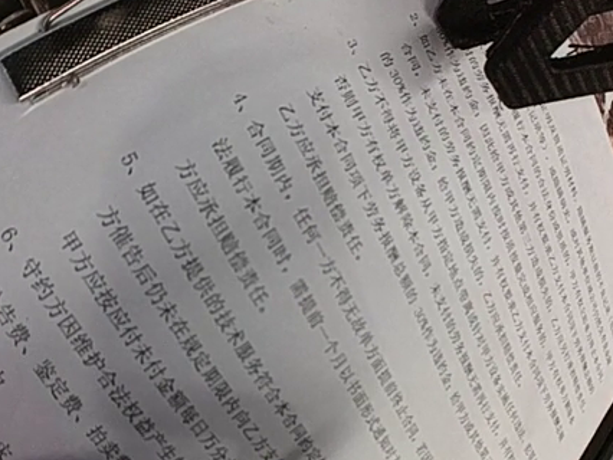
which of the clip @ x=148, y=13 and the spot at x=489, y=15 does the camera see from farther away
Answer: The spot at x=489, y=15
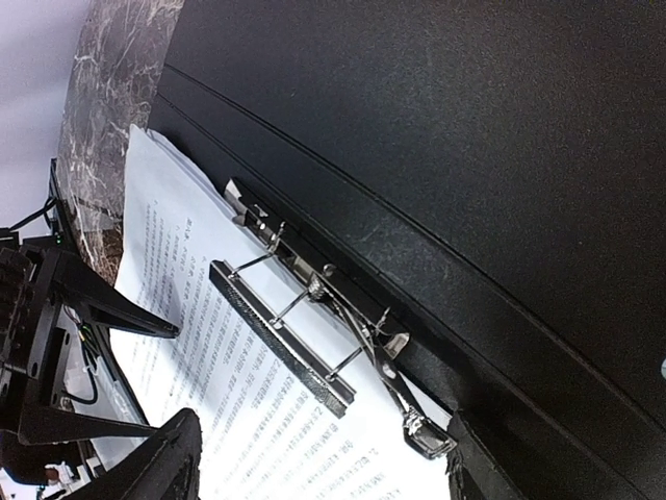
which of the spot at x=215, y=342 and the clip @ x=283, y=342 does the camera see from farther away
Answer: The spot at x=215, y=342
